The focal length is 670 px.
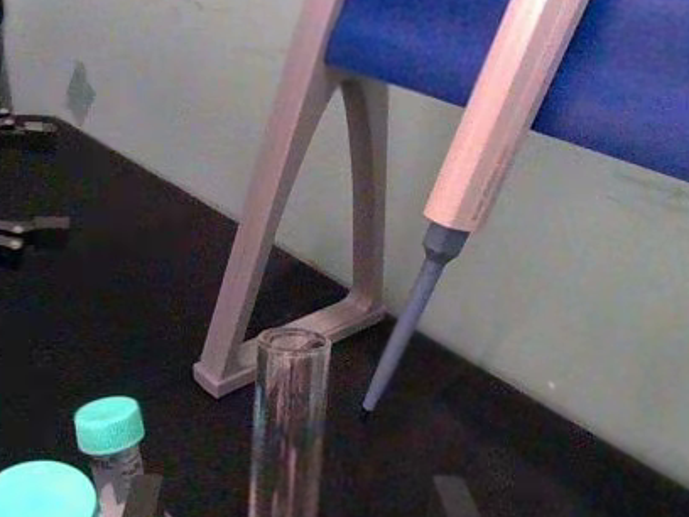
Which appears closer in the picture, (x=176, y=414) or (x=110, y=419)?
(x=110, y=419)

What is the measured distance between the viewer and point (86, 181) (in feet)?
2.192

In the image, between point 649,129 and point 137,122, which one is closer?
point 649,129

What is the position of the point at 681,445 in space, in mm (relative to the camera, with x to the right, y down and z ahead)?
(197, 111, 410)

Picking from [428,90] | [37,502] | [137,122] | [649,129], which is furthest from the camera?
[137,122]

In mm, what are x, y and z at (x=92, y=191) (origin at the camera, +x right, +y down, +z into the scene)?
(-255, -68, 649)

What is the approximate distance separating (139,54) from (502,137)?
0.520 m

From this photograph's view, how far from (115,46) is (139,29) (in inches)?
2.11

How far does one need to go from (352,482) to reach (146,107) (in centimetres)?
48.5

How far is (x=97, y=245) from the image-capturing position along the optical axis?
1.818ft

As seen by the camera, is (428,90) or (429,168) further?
(429,168)

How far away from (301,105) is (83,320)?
0.229m

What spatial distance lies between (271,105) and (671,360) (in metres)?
0.355

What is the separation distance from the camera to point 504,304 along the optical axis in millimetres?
468

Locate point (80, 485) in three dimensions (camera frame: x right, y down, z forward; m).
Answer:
(-0.076, 0.066, 0.182)

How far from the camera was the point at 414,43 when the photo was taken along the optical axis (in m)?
0.321

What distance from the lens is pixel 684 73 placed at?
25.2 centimetres

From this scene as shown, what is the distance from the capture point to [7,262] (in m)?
0.327

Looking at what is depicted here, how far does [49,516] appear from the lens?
0.170 m

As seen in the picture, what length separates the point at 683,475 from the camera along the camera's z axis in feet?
1.356

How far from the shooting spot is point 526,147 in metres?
0.429

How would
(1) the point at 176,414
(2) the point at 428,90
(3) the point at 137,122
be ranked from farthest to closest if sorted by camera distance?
(3) the point at 137,122 > (1) the point at 176,414 > (2) the point at 428,90

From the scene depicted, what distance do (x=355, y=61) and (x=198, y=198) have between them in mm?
364
